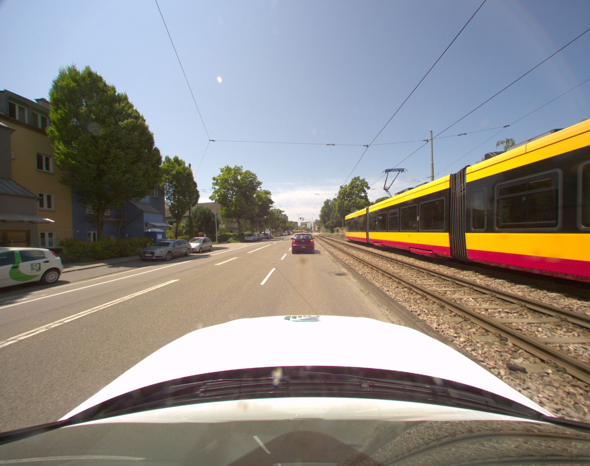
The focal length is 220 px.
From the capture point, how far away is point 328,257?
13.3 meters

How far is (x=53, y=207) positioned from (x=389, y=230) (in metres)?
23.7

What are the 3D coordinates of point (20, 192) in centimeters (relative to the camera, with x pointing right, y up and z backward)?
(-1588, 219, -1260)

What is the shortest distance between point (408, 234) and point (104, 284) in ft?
42.9

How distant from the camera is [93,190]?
15739 mm

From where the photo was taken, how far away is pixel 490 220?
6391 millimetres

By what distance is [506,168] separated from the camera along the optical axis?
18.7 ft

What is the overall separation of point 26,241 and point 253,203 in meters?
34.1

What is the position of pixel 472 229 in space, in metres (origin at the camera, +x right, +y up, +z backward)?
(5.40, 0.06, -6.88)

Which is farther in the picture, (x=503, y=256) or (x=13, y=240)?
(x=13, y=240)

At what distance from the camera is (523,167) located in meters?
5.30

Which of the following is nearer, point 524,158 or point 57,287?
point 524,158

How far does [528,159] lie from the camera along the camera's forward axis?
5.13 metres

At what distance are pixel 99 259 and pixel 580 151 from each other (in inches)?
886

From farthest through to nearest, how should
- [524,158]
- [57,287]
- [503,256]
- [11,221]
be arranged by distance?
[11,221] → [57,287] → [503,256] → [524,158]

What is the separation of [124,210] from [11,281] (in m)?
15.6

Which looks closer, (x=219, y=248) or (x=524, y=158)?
(x=524, y=158)

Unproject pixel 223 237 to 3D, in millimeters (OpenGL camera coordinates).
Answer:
(-15220, -1211, -44222)

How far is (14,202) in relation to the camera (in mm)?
12026

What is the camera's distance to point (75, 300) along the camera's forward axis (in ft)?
17.7

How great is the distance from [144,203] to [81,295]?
21.2 metres

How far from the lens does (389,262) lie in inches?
413

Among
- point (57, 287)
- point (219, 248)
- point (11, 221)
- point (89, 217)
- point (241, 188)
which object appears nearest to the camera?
point (57, 287)
